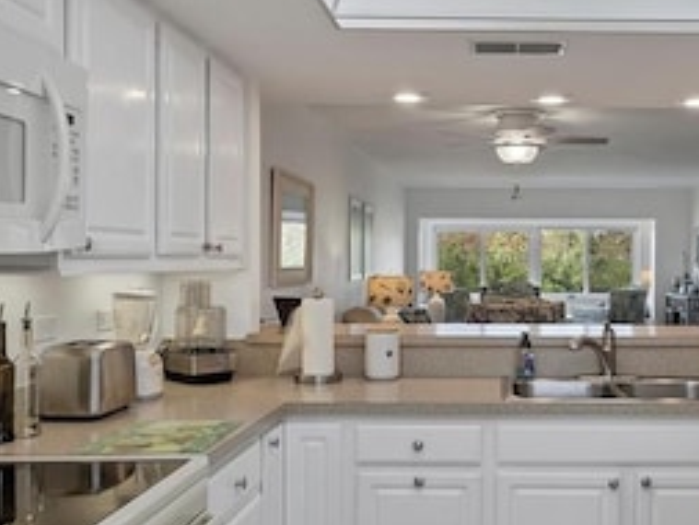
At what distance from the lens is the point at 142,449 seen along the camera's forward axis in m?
2.12

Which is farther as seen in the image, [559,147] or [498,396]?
[559,147]

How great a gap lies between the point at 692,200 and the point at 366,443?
9196 millimetres

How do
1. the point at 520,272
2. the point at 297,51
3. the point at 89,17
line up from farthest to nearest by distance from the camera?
the point at 520,272 > the point at 297,51 > the point at 89,17

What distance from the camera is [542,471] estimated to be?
264cm

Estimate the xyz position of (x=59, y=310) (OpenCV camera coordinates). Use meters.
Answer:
(-0.86, 0.15, 2.81)

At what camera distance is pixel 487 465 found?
2675 mm

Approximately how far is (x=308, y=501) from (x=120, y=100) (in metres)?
1.34

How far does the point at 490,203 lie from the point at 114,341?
8738mm

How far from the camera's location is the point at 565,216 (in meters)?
11.0

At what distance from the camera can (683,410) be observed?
2.52m

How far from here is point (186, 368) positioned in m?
3.22

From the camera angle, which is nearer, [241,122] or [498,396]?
[498,396]

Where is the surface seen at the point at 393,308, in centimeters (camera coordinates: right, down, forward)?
(22, 21, 395)

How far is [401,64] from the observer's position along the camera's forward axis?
10.7ft

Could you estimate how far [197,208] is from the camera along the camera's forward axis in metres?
3.10

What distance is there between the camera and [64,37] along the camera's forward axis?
7.37 feet

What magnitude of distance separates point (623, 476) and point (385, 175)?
6.97 metres

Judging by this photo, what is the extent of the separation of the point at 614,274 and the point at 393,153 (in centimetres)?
458

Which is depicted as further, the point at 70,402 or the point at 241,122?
the point at 241,122

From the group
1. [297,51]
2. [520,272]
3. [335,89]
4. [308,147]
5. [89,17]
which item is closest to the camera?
[89,17]

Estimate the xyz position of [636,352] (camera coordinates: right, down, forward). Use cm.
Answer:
(112, 35, 313)

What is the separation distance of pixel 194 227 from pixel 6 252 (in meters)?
1.29
